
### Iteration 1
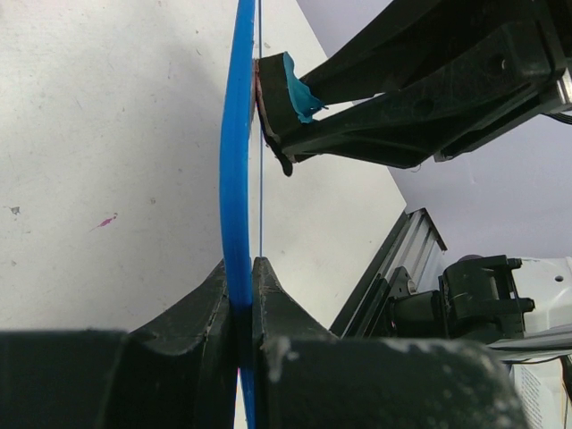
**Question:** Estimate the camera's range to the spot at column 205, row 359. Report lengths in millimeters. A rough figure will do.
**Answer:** 64

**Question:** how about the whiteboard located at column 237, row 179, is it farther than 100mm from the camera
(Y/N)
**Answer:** N


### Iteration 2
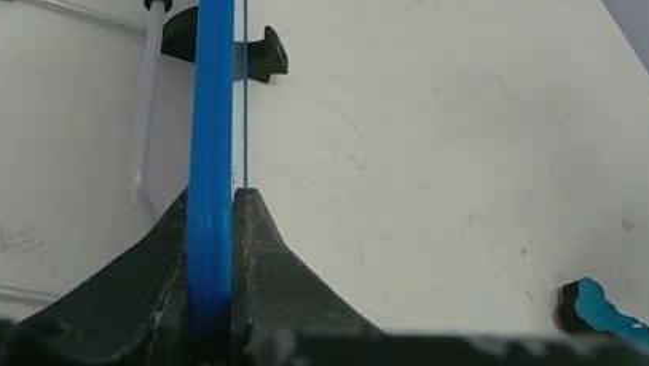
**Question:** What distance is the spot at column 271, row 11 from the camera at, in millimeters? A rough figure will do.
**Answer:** 426

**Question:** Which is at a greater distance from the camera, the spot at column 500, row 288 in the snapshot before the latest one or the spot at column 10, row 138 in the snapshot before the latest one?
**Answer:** spot at column 500, row 288 in the snapshot before the latest one

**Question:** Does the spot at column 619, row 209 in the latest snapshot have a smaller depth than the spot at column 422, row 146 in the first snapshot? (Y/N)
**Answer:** N

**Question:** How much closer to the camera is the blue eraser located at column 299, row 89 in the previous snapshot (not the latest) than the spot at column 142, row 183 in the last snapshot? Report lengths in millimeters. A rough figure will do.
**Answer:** 125

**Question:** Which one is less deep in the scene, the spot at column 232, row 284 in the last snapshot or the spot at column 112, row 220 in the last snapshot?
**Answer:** spot at column 232, row 284 in the last snapshot

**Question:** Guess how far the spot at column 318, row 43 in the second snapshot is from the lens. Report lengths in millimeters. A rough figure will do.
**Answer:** 439

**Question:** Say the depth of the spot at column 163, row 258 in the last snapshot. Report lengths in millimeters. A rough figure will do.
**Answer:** 101

